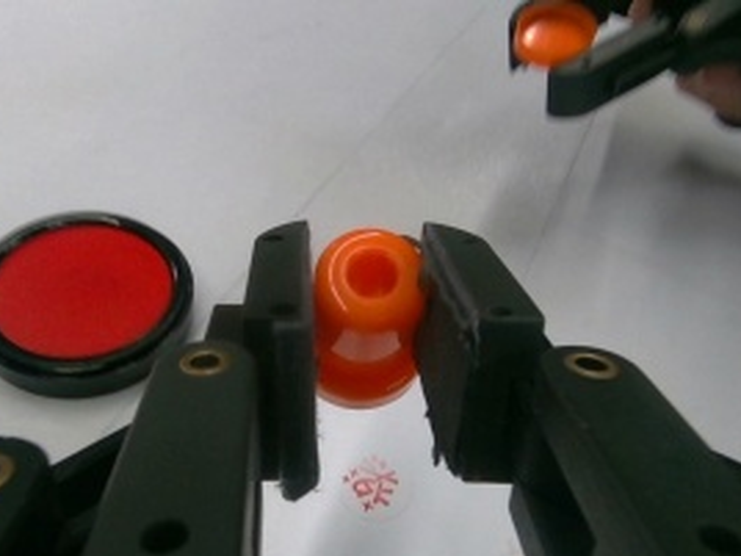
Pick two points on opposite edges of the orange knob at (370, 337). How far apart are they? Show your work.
True span ≈ 3.0 cm
Edges: (370, 230), (370, 405)
Apparent span = 405 − 230 = 175 px
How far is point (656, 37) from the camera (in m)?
0.196
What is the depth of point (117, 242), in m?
0.204
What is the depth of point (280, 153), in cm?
26.8
